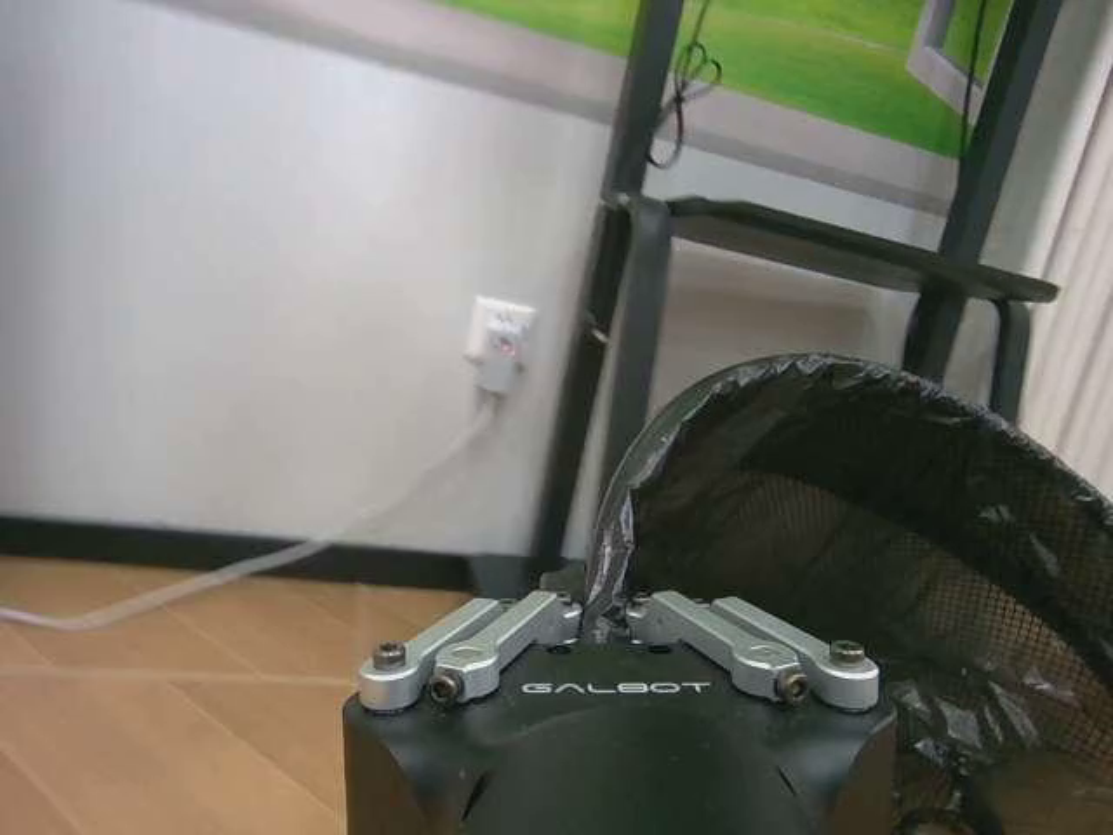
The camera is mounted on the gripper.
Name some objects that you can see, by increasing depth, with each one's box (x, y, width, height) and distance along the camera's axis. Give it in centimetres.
black metal stand: [530, 0, 531, 572]; 81.5 cm
black cable: [647, 0, 75, 169]; 92.2 cm
white power adapter: [464, 297, 72, 100]; 93.3 cm
white wall socket: [464, 296, 73, 66]; 93.7 cm
display screen: [443, 0, 569, 158]; 99.2 cm

